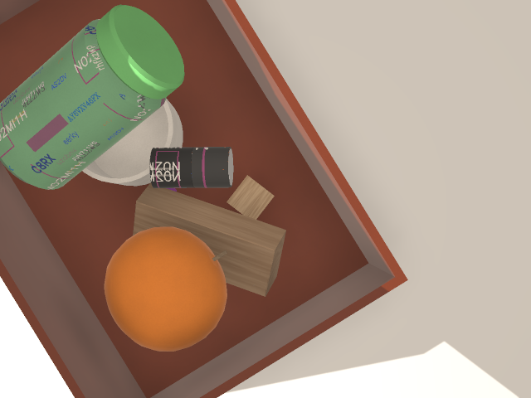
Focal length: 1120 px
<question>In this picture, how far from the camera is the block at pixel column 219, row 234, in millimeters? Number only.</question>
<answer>756</answer>
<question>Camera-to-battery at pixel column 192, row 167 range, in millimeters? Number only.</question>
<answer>698</answer>
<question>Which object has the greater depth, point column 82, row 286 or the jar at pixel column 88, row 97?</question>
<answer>point column 82, row 286</answer>
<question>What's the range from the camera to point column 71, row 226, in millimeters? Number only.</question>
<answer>815</answer>
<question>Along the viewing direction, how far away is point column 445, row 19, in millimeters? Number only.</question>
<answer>819</answer>
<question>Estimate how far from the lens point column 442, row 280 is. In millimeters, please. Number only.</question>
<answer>817</answer>
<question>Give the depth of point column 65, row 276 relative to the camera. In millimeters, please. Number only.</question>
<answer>792</answer>
